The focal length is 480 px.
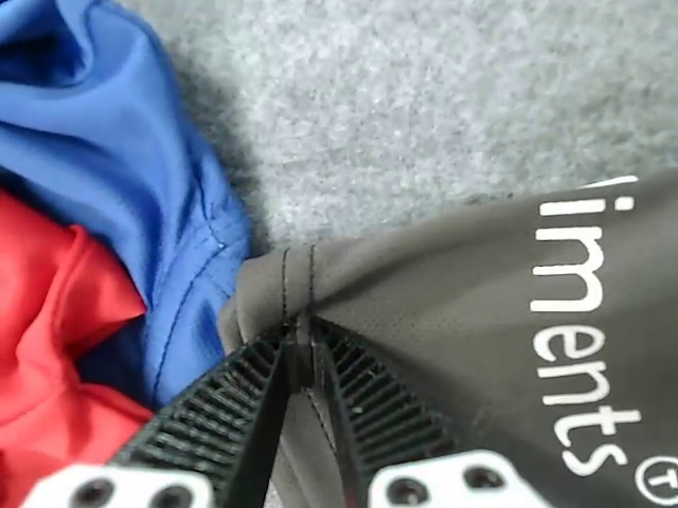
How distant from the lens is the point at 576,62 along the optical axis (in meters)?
0.10

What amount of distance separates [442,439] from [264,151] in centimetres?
7.6

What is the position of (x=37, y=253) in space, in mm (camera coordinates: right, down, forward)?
(-66, 1, 110)

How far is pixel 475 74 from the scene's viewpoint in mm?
107

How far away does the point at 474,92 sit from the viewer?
0.353ft

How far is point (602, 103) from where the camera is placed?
0.10 m

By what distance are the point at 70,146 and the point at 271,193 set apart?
0.158ft

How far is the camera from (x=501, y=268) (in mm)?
107

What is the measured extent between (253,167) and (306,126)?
1.7cm

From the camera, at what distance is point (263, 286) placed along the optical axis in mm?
113

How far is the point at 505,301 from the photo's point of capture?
0.11 meters

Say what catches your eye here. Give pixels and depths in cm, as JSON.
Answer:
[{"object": "blue shirt", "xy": [139, 180], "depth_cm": 11.8}, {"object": "red shirt", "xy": [53, 350], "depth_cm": 10.7}]

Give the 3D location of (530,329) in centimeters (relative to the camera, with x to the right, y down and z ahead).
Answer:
(4.5, 1.8, 10.8)

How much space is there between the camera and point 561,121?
10.5 centimetres

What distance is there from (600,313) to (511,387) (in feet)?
0.08
